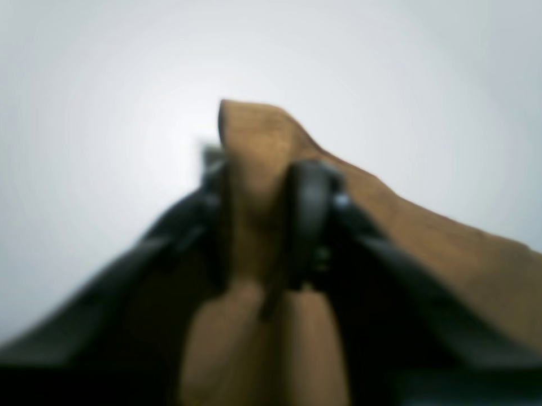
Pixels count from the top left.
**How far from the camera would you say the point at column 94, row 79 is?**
4.2 inches

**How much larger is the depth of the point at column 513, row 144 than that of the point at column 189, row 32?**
2.4 inches

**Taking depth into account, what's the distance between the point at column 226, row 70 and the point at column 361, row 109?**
2.6 inches

